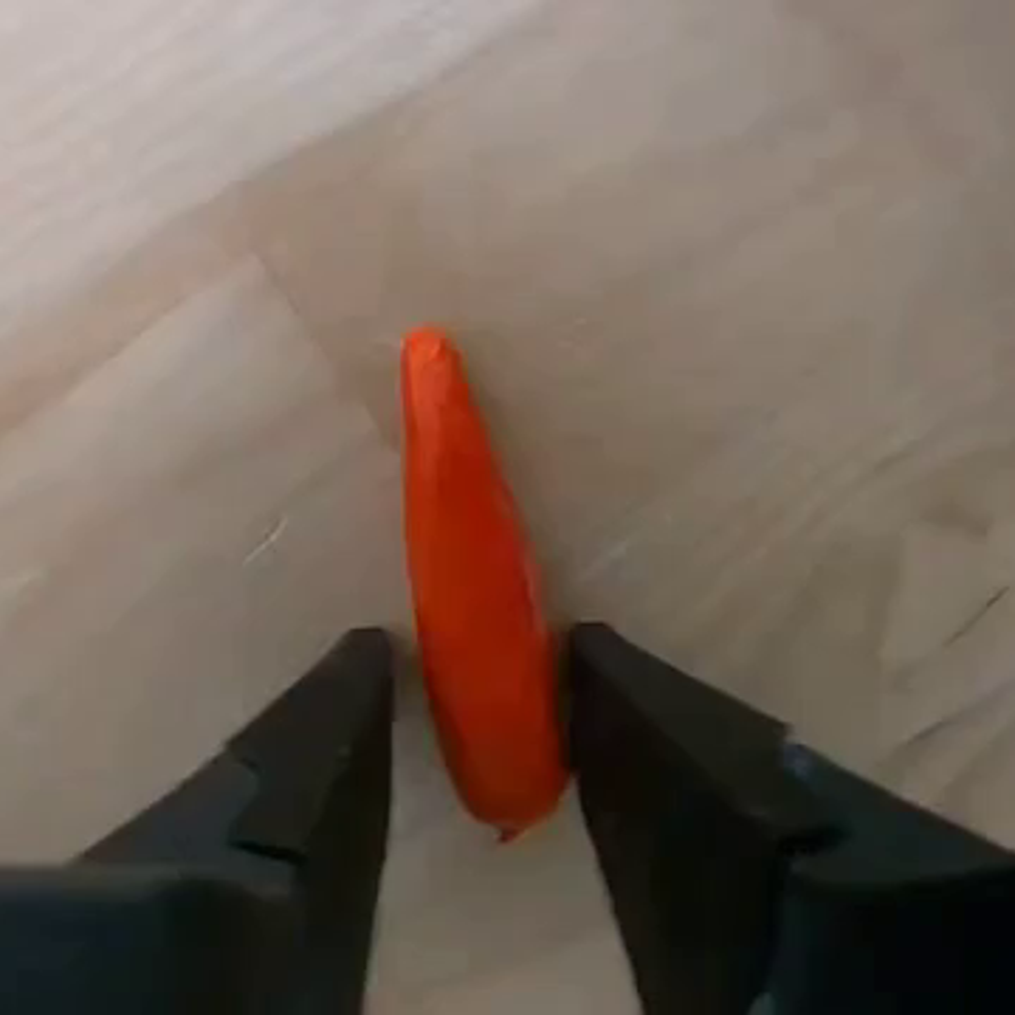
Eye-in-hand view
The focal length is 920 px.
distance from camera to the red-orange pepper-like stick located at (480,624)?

0.092 meters.

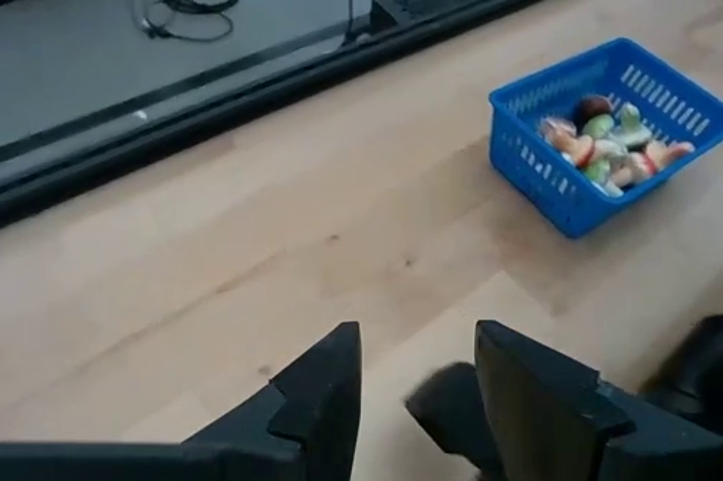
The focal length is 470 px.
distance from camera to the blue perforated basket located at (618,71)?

0.376 meters.

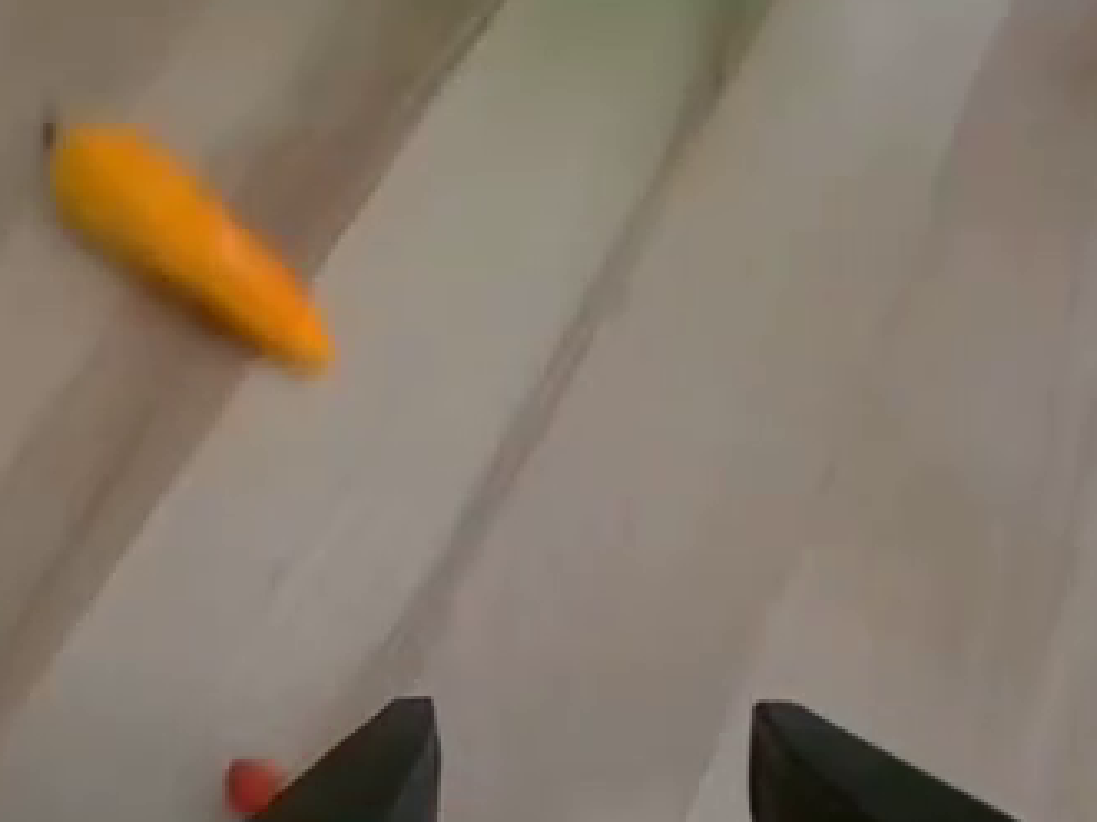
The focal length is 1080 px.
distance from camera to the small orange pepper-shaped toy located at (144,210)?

0.168 meters.

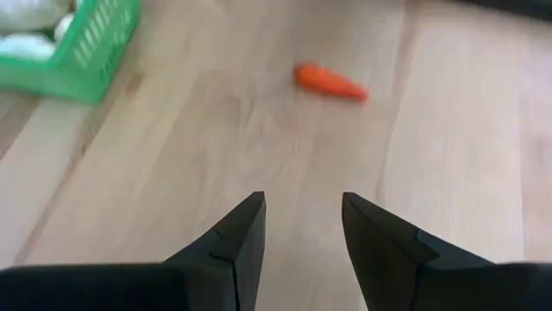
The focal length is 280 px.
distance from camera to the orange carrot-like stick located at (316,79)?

0.197 meters.

